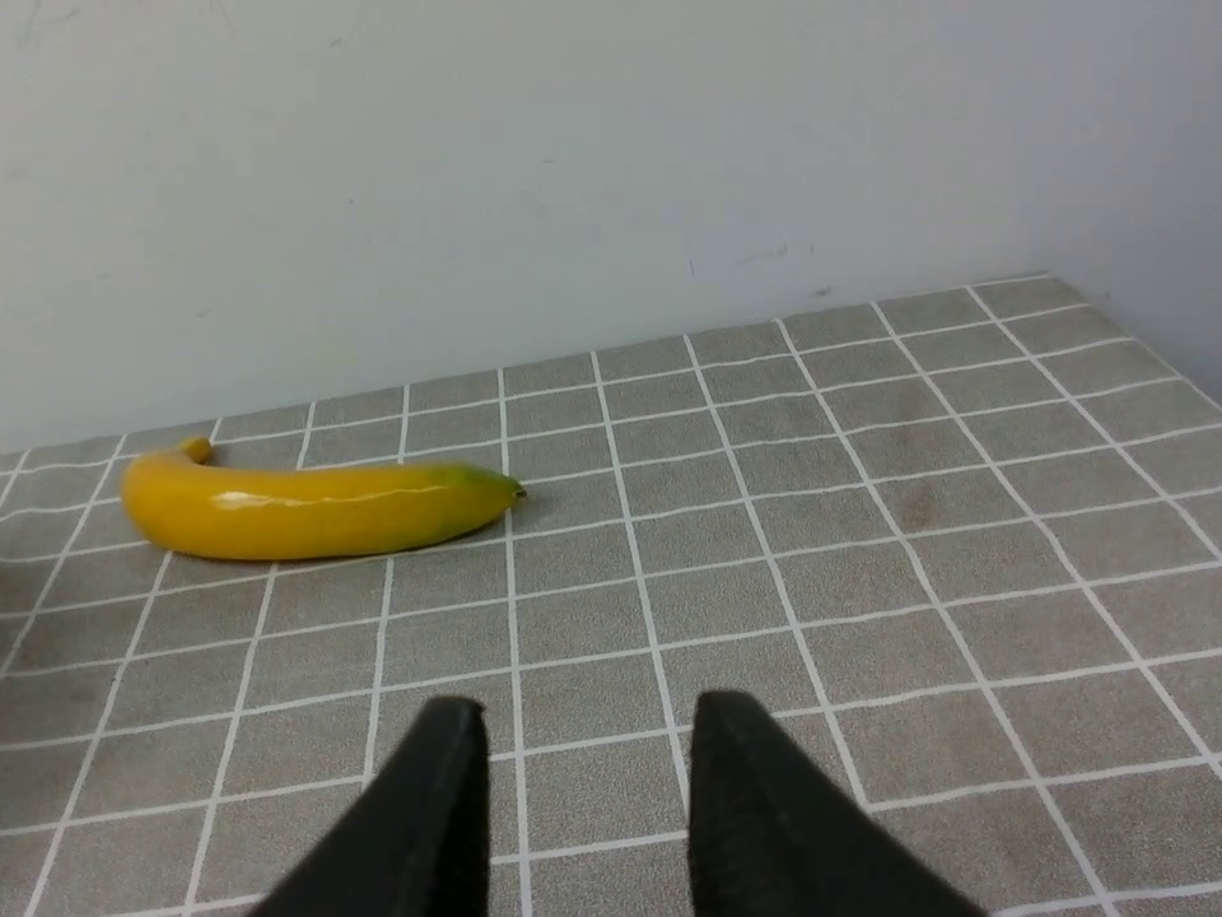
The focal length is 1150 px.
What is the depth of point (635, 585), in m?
0.419
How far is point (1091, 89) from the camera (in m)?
0.530
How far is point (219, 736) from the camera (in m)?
0.387
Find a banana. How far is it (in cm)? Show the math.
Pixel: (223, 513)
Opposite edges: (122, 489), (481, 526)
Size in the image = √((481 - 122)² + (526 - 489)²) = 361 px
Real size ≈ 15.5 cm
Distance from the camera = focal length × real size / size in the image = 1150 × 15.5 / 361 = 49.4 cm
